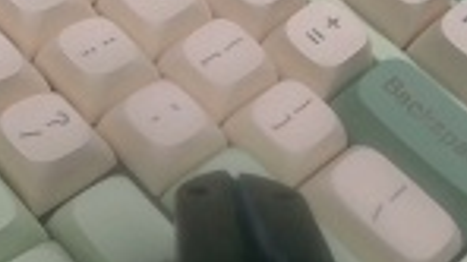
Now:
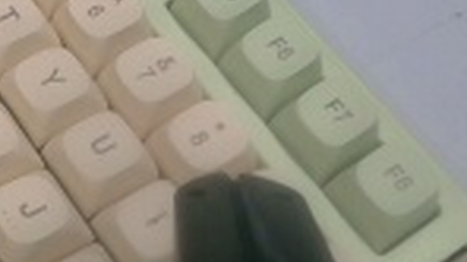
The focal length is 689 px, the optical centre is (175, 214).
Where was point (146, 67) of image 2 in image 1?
out of view
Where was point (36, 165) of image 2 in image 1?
out of view
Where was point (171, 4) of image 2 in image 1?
out of view
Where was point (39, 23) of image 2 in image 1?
out of view
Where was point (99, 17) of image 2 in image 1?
out of view
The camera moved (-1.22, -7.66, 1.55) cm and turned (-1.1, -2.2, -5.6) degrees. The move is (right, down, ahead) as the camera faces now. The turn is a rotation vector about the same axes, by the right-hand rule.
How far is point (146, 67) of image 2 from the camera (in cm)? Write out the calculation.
Same point in image 1: out of view, so can't triangulate
Estimated depth ≈ 14.4 cm
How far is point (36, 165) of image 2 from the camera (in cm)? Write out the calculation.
Same point in image 1: out of view, so can't triangulate
Estimated depth ≈ 13.4 cm
